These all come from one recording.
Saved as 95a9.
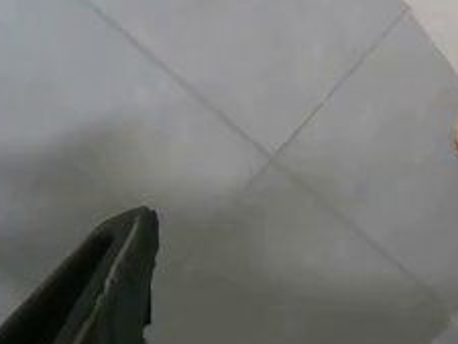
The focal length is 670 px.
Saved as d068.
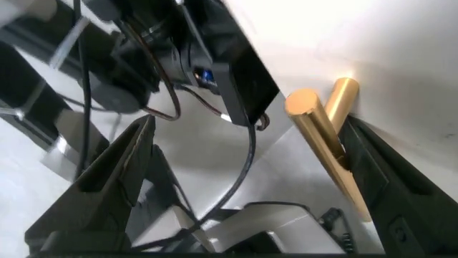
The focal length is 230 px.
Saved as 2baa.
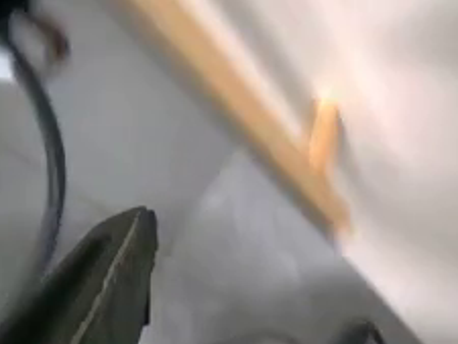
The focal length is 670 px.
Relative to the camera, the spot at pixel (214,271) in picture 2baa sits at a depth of 0.921 m.
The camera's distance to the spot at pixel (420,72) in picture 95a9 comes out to 0.592 m.
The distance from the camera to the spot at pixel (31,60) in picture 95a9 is 0.532 m.
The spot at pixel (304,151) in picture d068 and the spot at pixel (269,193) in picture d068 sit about 0.198 m from each other.
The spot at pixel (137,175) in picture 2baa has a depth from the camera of 0.857 m.
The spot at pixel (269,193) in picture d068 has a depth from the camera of 0.853 m.
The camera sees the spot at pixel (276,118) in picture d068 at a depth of 0.832 m.
